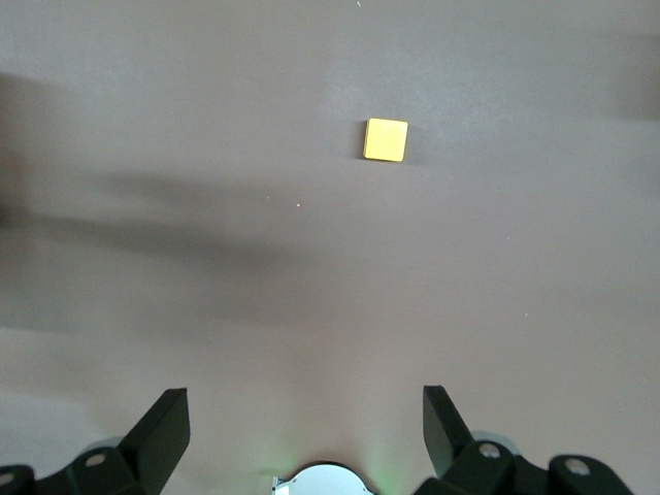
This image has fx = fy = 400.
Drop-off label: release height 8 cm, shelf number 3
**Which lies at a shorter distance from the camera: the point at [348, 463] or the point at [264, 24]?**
the point at [264, 24]

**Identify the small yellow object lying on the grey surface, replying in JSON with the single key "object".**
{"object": "block"}

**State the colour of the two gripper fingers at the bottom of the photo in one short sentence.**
The gripper fingers are black.

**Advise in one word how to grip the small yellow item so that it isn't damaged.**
Gently

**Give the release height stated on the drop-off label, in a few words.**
8 cm

